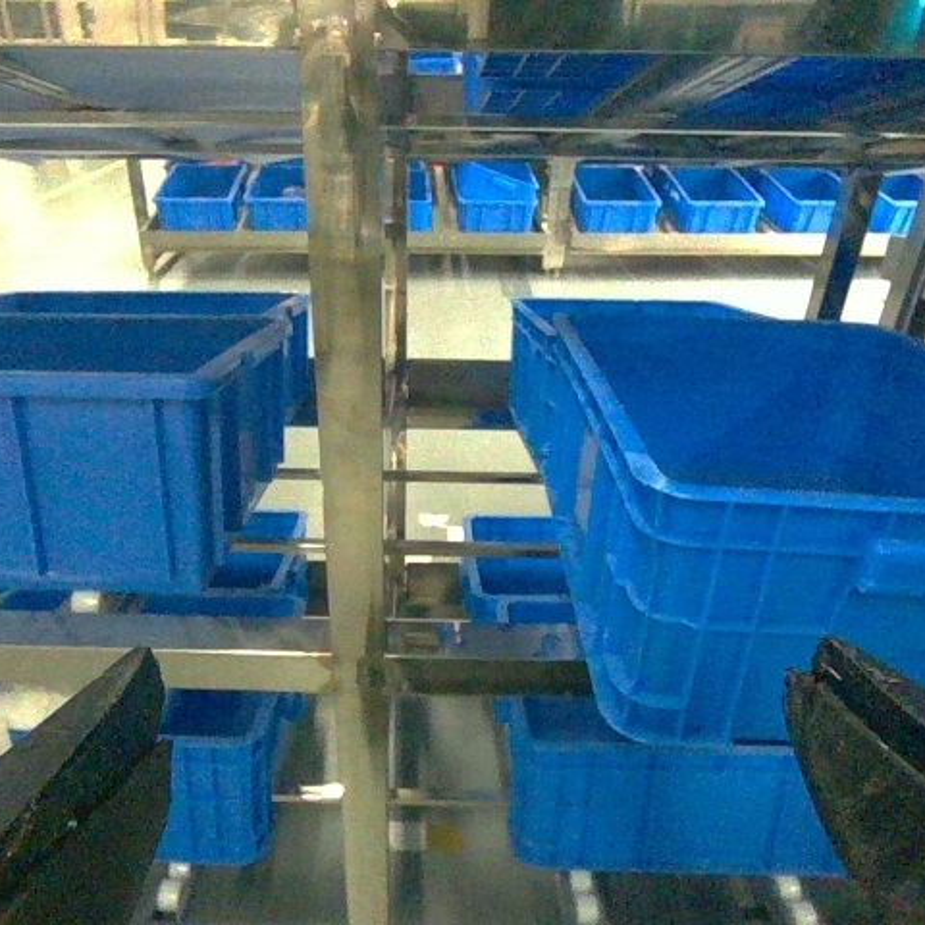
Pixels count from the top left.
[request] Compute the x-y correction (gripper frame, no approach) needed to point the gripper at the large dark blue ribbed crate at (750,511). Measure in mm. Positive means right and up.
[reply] (155, -137)
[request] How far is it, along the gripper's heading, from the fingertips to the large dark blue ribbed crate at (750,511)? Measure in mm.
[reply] 243
